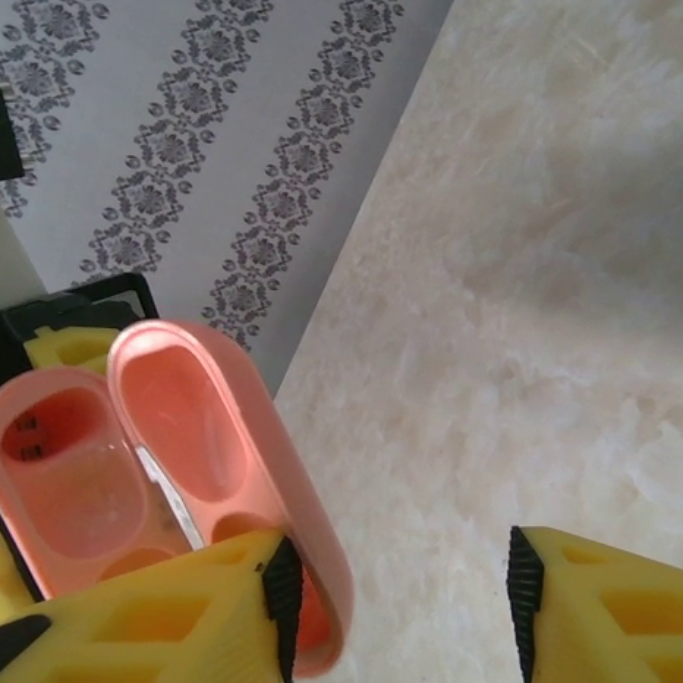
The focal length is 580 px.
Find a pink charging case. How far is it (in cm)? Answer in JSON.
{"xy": [59, 433], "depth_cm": 10.4}
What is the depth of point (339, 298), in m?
0.61
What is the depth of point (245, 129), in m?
0.64
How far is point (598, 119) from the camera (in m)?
0.35
